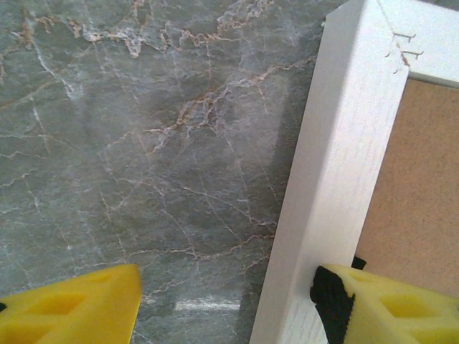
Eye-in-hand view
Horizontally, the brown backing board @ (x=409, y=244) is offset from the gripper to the right.
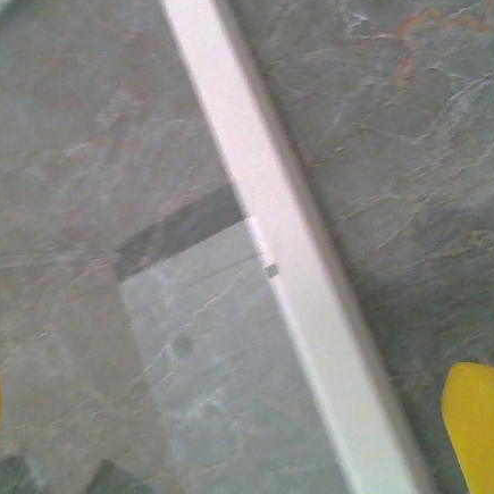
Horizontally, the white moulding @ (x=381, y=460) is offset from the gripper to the right.
